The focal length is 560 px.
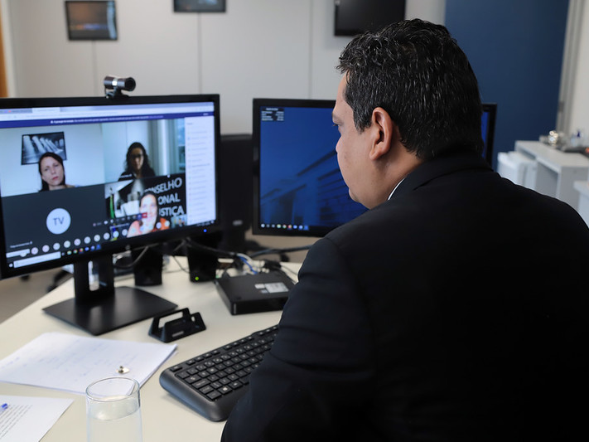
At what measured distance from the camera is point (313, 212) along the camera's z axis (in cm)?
166

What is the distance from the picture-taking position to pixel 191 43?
4842 millimetres

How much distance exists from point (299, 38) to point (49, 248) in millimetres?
3867

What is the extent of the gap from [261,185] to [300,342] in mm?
958

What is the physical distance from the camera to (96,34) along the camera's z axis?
4.88 meters

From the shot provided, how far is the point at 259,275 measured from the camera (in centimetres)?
170

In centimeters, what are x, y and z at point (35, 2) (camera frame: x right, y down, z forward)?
(-227, -192, 490)

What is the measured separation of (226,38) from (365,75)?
422 centimetres

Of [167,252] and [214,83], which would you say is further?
[214,83]

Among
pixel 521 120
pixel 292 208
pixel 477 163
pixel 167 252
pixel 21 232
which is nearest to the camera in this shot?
pixel 477 163

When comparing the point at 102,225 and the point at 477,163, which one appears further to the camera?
the point at 102,225

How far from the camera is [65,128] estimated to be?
1.31 m

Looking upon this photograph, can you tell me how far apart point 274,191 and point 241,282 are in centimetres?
28

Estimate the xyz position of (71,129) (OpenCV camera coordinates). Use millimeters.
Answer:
(-529, -216, 1325)

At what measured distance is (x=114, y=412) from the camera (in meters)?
0.86

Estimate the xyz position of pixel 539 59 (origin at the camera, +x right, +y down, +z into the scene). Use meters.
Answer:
(1.92, -1.27, 4.40)

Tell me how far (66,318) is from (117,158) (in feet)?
1.39

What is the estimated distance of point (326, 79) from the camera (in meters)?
4.85

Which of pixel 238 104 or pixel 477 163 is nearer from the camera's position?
pixel 477 163

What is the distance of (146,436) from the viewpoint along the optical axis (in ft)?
3.21

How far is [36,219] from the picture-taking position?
1294 mm

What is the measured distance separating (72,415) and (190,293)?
0.64 meters

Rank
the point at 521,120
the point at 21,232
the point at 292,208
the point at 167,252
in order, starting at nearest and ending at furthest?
the point at 21,232
the point at 292,208
the point at 167,252
the point at 521,120
